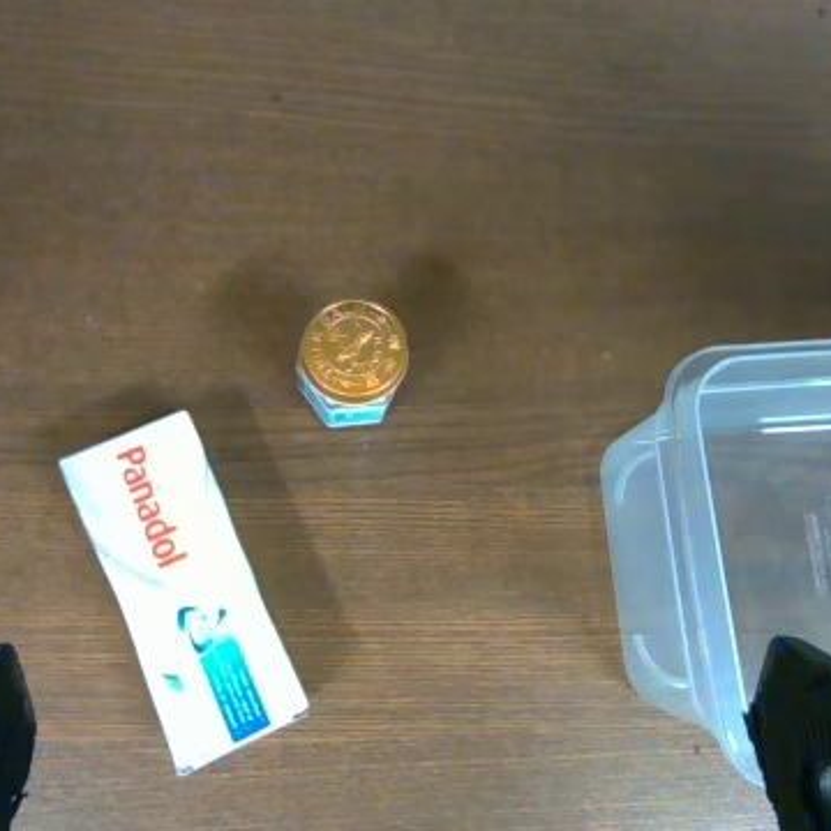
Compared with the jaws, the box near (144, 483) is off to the left.
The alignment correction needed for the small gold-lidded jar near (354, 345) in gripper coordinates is 17 millimeters to the left and 25 millimeters down.
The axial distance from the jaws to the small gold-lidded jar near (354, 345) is 188 millimeters.
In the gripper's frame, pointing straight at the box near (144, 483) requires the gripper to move down.
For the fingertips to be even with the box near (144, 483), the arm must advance 166 millimeters.
